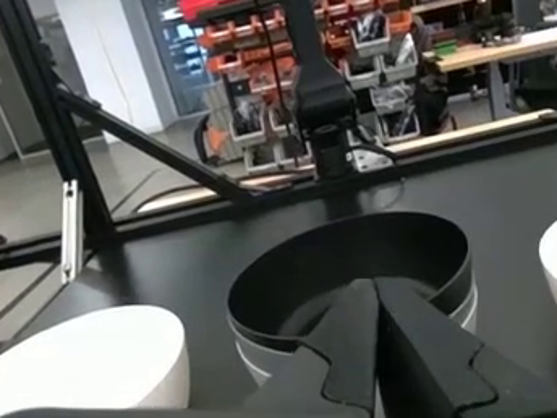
**I need the actual distance from the black bowl at pixel [352, 263] to the spot at [2, 106], not the on-screen one. Use feet.**
17.7 ft

**Does the camera see the black bowl at pixel [352, 263] from a shorter distance than the spot at [378, 80]?**
yes

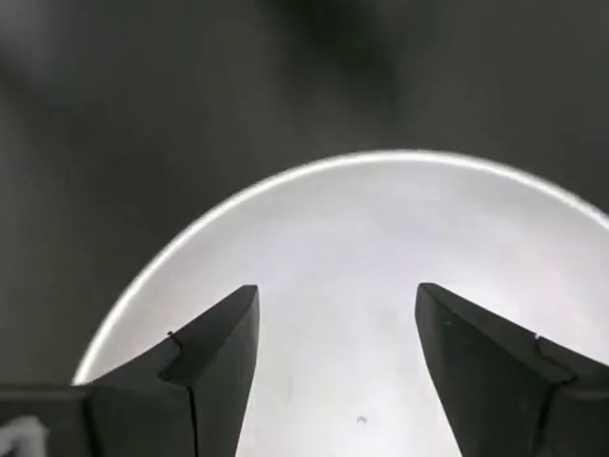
**I need the actual distance from the spot at [275, 23] to the spot at [58, 206], not the on-screen one. Use feet.**
0.6 ft

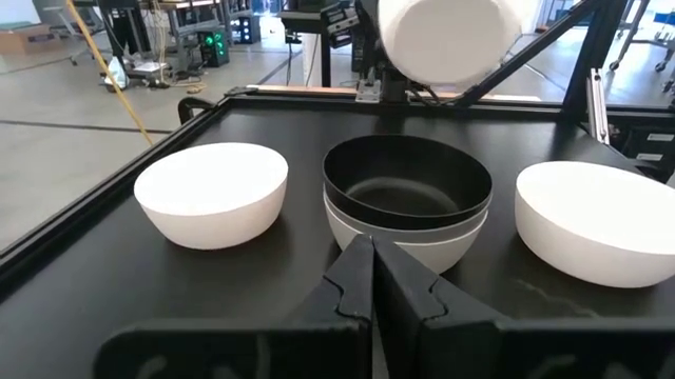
**I need the actual distance from the pale bowl at pixel [406, 237] to the spot at [93, 152], not the on-screen one. Use feet.**
9.4 ft

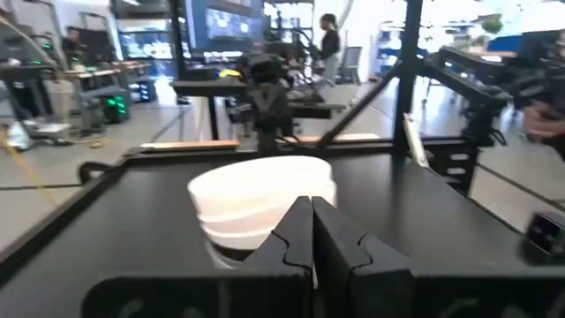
**I need the actual distance from the spot at [145, 133] to the spot at [433, 194], not the on-screen one. Use feet.**
13.4 ft

